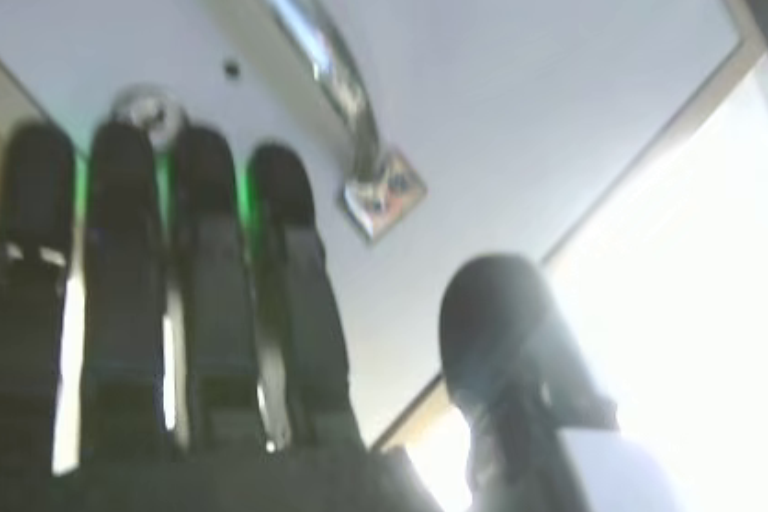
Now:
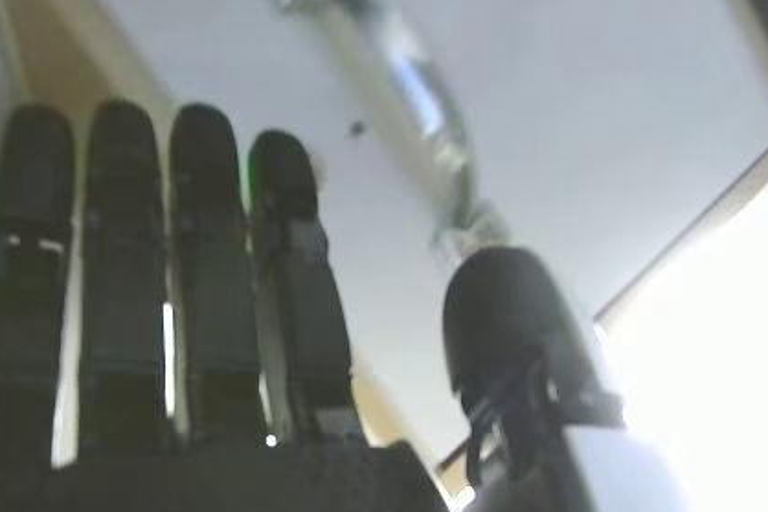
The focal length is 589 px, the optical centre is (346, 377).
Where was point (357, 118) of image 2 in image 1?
[228, 54]
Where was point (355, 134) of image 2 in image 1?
[232, 77]
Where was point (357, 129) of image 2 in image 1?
[232, 69]
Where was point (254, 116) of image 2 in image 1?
[103, 64]
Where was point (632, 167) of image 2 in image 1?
[568, 93]
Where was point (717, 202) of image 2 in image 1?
[666, 127]
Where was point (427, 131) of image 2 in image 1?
[317, 70]
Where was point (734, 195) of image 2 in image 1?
[684, 117]
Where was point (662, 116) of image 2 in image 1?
[599, 30]
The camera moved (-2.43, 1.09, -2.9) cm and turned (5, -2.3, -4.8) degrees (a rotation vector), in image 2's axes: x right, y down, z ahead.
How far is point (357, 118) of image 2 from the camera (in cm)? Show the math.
Same point in image 1: (228, 54)
Lens distortion: small
Corrected for the turn = (228, 54) rotated by (-5, 2.3, 4.8) degrees = (281, 112)
Parallax in x = 281 - 357 = -76 px
Pixels from centre = 281 - 346 = -65 px
Depth = (focal length · move right - pixels from centre · move ahead) / parallax = (589 · (-2.43) - (-65) · (-2.9)) / (-76) = (-1431.27 - 188.5) / (-76) = -1619.77 / (-76) = 21.3 cm
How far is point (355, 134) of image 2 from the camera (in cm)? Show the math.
Same point in image 1: (232, 77)
Lens distortion: small
Corrected for the turn = (232, 77) rotated by (-5, 2.3, 4.8) degrees = (283, 134)
Parallax in x = 283 - 355 = -72 px
Pixels from centre = 283 - 346 = -63 px
Depth = (focal length · move right - pixels from centre · move ahead) / parallax = (589 · (-2.43) - (-63) · (-2.9)) / (-72) = (-1431.27 - 182.7) / (-72) = -1613.97 / (-72) = 22.4 cm
